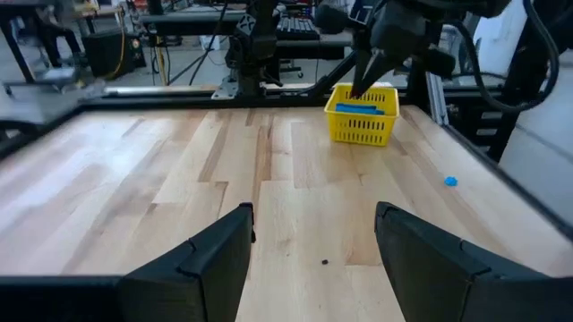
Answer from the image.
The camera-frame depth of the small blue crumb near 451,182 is 14.7 inches.
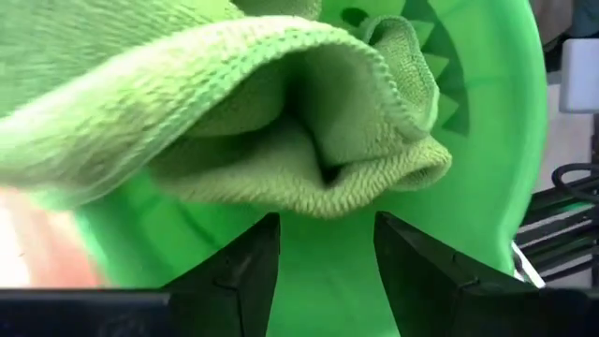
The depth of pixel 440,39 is 5.2 inches.
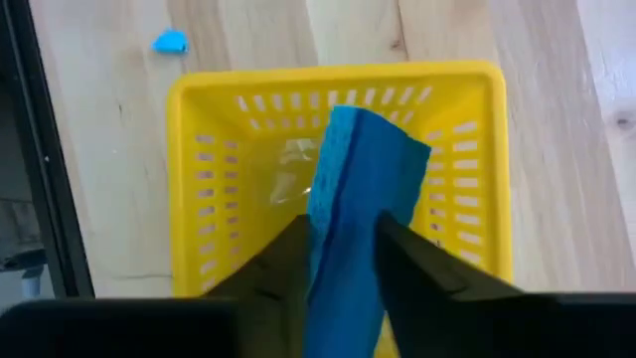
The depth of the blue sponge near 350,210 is 3.8 inches.
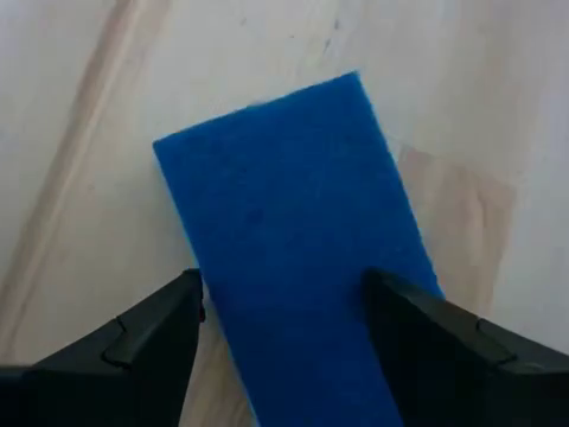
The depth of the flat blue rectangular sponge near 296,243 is 4.2 inches.
